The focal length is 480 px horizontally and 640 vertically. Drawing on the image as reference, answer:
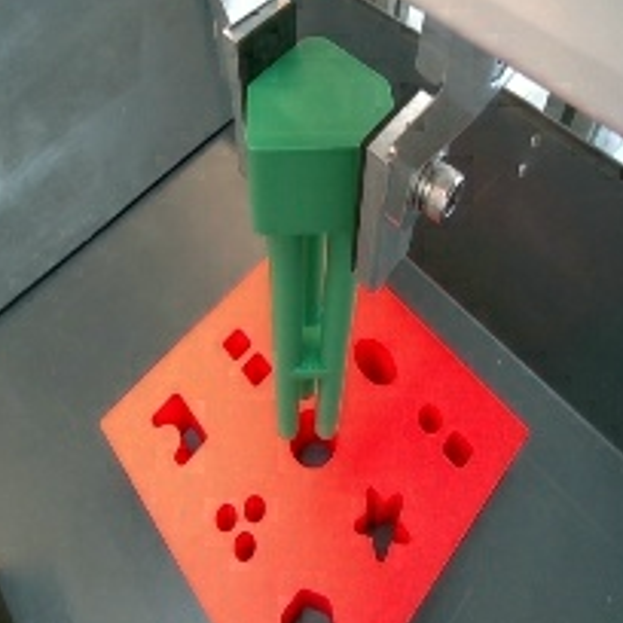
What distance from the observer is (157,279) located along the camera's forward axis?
475 millimetres

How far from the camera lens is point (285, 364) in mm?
190

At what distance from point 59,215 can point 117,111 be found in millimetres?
105

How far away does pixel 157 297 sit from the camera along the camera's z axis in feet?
1.528

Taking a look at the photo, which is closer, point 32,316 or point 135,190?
point 32,316

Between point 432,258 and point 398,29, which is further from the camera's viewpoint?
point 432,258

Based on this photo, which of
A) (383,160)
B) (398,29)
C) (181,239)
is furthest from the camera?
(181,239)

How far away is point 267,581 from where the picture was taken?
12.21 inches

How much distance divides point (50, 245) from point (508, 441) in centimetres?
44.8

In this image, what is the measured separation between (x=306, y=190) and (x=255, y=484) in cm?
24.3

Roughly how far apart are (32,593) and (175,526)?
131mm

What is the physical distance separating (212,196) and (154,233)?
70 mm

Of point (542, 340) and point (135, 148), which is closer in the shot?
point (542, 340)

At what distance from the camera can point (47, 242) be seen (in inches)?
18.79

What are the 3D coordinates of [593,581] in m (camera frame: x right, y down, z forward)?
(0.206, 0.148, 0.355)

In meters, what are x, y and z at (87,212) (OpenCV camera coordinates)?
(-0.239, -0.079, 0.495)

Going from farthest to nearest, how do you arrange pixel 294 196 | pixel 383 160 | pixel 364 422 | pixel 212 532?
pixel 364 422
pixel 212 532
pixel 294 196
pixel 383 160

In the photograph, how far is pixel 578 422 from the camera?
0.406 meters

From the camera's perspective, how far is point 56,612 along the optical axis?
34.8cm

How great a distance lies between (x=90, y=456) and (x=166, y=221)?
20.2 cm

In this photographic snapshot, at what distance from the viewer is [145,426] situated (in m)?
0.357

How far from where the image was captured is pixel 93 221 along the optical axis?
1.638 ft

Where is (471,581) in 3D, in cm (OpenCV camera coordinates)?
(11.8, 14.9, 35.5)
